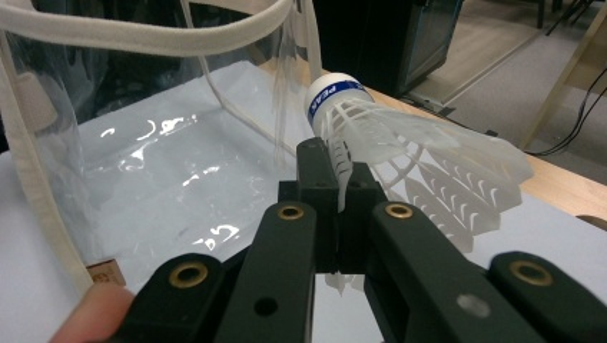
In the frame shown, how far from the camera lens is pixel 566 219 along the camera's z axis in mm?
300

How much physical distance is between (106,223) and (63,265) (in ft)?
0.403

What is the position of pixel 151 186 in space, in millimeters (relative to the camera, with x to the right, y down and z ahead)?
(-168, 17, 343)

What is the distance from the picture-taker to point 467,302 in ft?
0.160

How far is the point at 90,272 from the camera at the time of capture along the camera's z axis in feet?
0.694

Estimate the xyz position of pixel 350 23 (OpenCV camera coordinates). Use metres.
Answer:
(0.202, -0.636, 1.333)

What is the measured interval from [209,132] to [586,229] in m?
0.423

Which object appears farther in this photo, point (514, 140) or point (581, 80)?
point (514, 140)

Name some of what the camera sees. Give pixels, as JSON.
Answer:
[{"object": "white plastic shuttlecock", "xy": [401, 153]}]

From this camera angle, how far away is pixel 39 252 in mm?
285

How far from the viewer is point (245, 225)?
11.91 inches

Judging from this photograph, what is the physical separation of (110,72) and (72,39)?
0.293 meters

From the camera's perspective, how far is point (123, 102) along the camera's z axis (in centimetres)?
42.8

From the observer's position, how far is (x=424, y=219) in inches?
2.82

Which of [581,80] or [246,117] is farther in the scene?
[581,80]

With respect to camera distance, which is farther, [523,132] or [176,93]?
[523,132]

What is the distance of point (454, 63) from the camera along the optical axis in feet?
7.068

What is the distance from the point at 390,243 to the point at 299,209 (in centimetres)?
2.3
